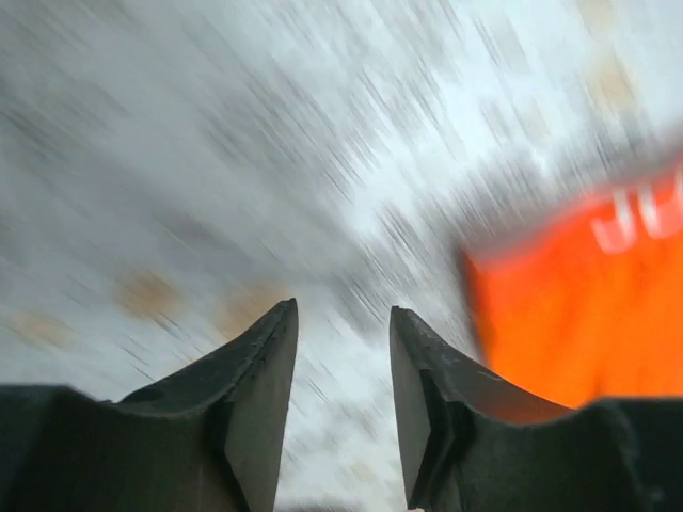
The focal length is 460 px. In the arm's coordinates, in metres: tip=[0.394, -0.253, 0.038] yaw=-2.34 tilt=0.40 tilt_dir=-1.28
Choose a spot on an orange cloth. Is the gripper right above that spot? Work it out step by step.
Orange cloth: at (639, 304)
Spot straight below the gripper: (332, 281)
Error right in the image ≈ 0.134 m
Error up in the image ≈ -0.025 m
Image right, in the arm's axes = (cos(yaw), sin(yaw)) = (cos(-2.34), sin(-2.34)) = (-0.696, -0.718)
Image up, in the arm's axes = (-sin(yaw), cos(yaw)) = (0.718, -0.696)
Move = error right × image right + error up × image up = 0.134 × (-0.696, -0.718) + (-0.025) × (0.718, -0.696) = (-0.111, -0.079) m
Goal = tip + move = (0.394, -0.253) + (-0.111, -0.079) = (0.283, -0.332) m
Length of the move = √((-0.111)² + (-0.079)²) = 0.136 m
Lined up (within 0.02 m)? 0.136 ≥ 0.02, so no
